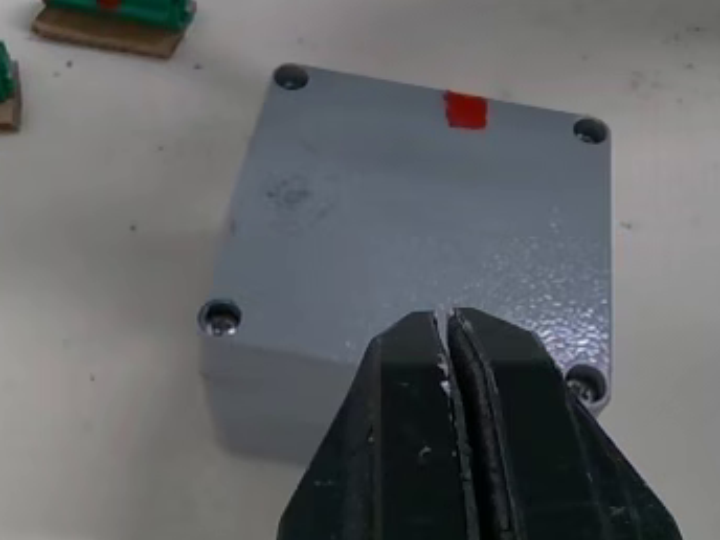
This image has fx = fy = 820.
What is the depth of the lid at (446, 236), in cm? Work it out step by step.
Physical size ~ 7.5 cm
Endpoints: (233, 201), (609, 263)
Size in pixels = sqrt((609 - 233)**2 + (263 - 201)**2) = 381 px
Distance from the camera = focal length * physical size / size in pixels = 820 * 7.5 / 381 = 16.1 cm
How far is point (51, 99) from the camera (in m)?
0.243
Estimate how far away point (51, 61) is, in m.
0.251
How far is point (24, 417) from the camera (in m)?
0.190
